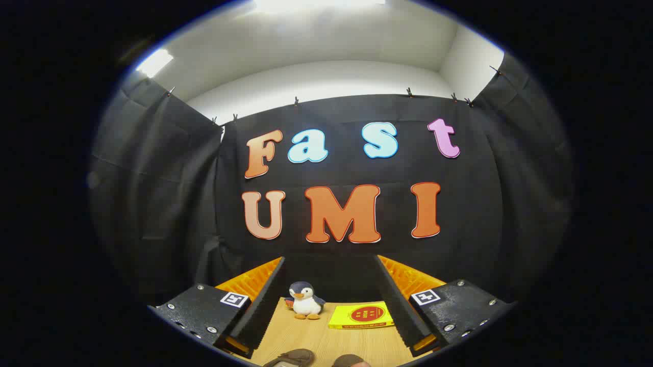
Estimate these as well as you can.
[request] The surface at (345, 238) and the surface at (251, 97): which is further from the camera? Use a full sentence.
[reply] Between the surface at (251, 97) and the surface at (345, 238), the one that lies farther from the camera is the surface at (251, 97).
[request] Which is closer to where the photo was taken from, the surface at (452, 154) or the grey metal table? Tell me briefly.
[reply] There isn't a grey metal table in this view.
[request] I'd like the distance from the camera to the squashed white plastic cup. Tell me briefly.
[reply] I can't spot any squashed white plastic cup.
